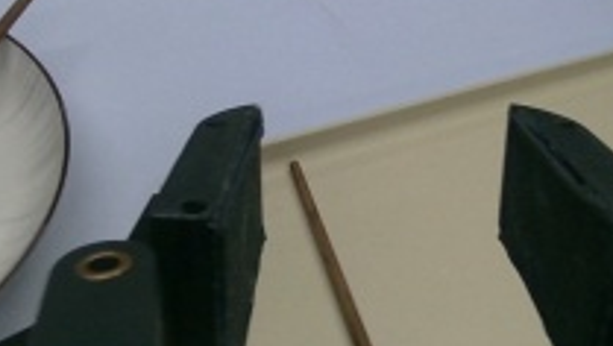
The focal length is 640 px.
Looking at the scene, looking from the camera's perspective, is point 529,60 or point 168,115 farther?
point 529,60

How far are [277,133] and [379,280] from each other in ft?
0.27

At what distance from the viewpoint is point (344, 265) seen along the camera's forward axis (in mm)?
248

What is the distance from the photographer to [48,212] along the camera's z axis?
0.21 meters

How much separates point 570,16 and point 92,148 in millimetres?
290

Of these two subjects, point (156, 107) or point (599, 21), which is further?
point (599, 21)

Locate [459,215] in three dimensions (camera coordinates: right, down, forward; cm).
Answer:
(6.4, 1.8, 27.1)

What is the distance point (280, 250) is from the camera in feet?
0.81

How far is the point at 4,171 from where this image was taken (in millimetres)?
243

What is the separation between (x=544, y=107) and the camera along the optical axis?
0.32 m

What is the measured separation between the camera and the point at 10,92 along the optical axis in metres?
0.26

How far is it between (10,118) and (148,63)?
0.236ft

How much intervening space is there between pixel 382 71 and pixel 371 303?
13.1cm

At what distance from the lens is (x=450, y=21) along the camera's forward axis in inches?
14.17

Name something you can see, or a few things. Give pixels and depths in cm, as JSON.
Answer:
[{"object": "tray chopstick", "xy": [350, 309], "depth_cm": 23.4}]

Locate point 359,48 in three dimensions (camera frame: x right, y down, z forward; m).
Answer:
(0.028, -0.066, 0.333)

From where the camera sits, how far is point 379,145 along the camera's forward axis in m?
0.29

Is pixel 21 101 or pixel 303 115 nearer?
pixel 21 101
